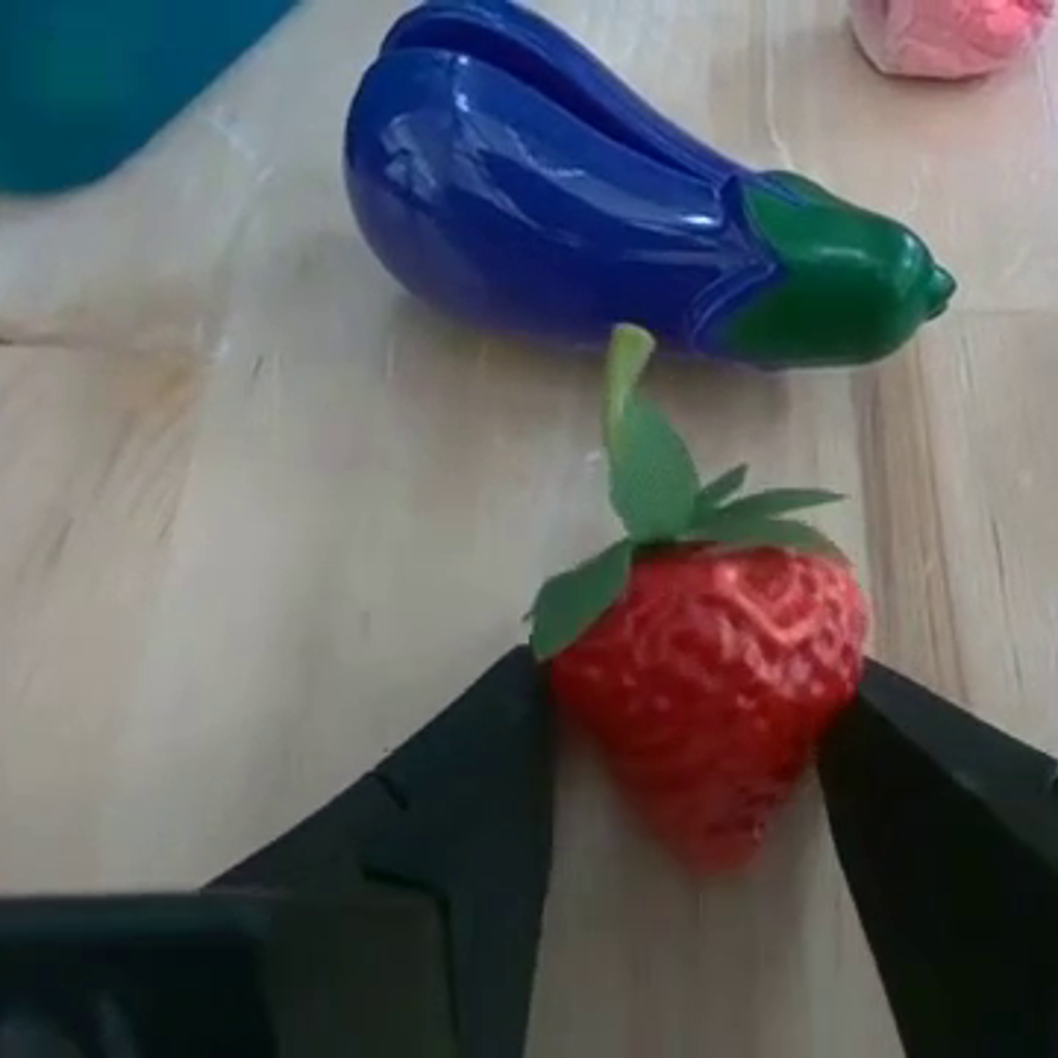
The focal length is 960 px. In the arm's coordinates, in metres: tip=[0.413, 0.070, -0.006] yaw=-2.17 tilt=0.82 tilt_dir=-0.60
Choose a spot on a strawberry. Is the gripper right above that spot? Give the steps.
Strawberry: at (709, 674)
Where the gripper would land: (710, 687)
Gap right in the picture ≈ -0.002 m
Gap up in the picture ≈ -0.005 m
Picture right, in the arm's axes = (cos(yaw), sin(yaw)) = (cos(-2.17), sin(-2.17)) = (-0.564, -0.826)
Picture up, in the arm's axes = (-sin(yaw), cos(yaw)) = (0.826, -0.564)
Move = gap right × picture right + gap up × picture up = -0.002 × (-0.564, -0.826) + (-0.005) × (0.826, -0.564) = (-0.003, 0.004) m
Target = tip + move = (0.413, 0.070) + (-0.003, 0.004) = (0.410, 0.074) m
Distance to move = √((-0.003)² + 0.004²) = 0.005 m
Lined up (within 0.02 m)? 0.005 < 0.02, so yes
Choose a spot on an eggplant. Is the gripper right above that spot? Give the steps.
Eggplant: at (621, 227)
Where the gripper would land: (710, 687)
Gap right in the picture ≈ -0.010 m
Gap up in the picture ≈ 0.046 m
Picture right, in the arm's axes = (cos(yaw), sin(yaw)) = (cos(-2.17), sin(-2.17)) = (-0.564, -0.826)
Picture up, in the arm's axes = (-sin(yaw), cos(yaw)) = (0.826, -0.564)
Move = gap right × picture right + gap up × picture up = -0.010 × (-0.564, -0.826) + 0.046 × (0.826, -0.564) = (0.044, -0.018) m
Target = tip + move = (0.413, 0.070) + (0.044, -0.018) = (0.457, 0.052) m
Distance to move = √(0.044² + (-0.018)²) = 0.048 m
Lined up (within 0.02 m)? 0.048 ≥ 0.02, so no
